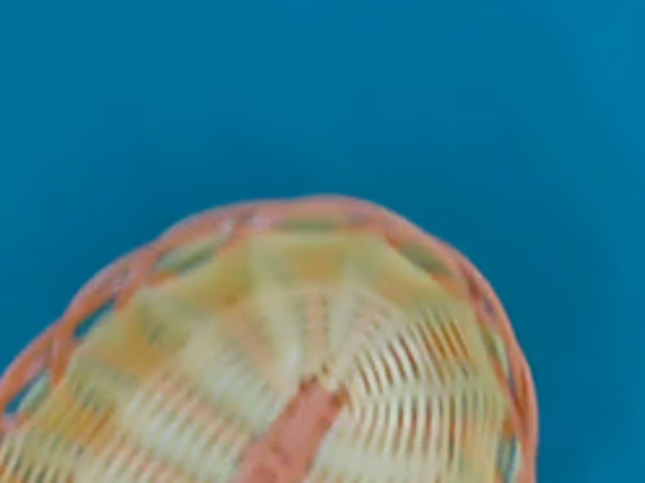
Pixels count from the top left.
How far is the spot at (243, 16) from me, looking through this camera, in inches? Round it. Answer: About 14 inches.
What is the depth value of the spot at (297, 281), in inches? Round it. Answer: About 14 inches.
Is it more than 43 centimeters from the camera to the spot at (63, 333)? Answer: No.
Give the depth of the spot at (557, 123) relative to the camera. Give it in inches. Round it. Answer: About 14 inches.
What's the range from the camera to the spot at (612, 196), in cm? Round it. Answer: About 35 centimeters.
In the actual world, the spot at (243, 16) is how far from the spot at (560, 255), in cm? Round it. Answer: About 12 centimeters.
